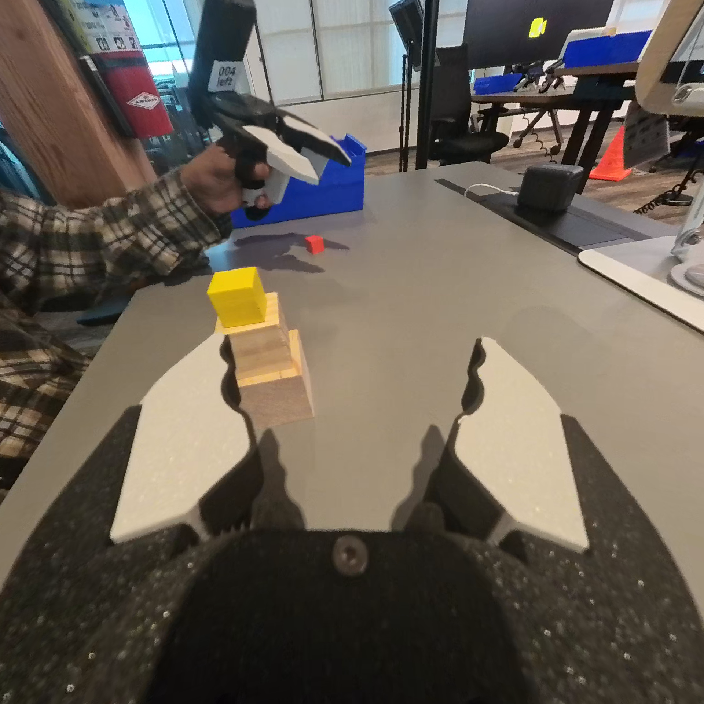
Estimate the distance between the camera and the smaller wooden cube near (263, 350). Give it in centimetres. Answer in JSON.
Answer:
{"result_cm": 18.8}
So how far away from us is the large wooden cube near (280, 400) in this picture, in centimetres? Answer in JSON.
Answer:
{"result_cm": 21.1}
Along the viewing direction, how far away is point (284, 287), in centimetres? Answer in JSON.
Answer:
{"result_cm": 38.7}
What's the distance to the plaid sleeve near (114, 236) from the camera position, in centimetres? Answer in JSON.
Answer:
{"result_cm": 37.5}
Is the distance from the camera to the small red cube near (314, 243) greater than the distance to the yellow cube near (238, 297)? Answer in JSON.
Answer:
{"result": true}
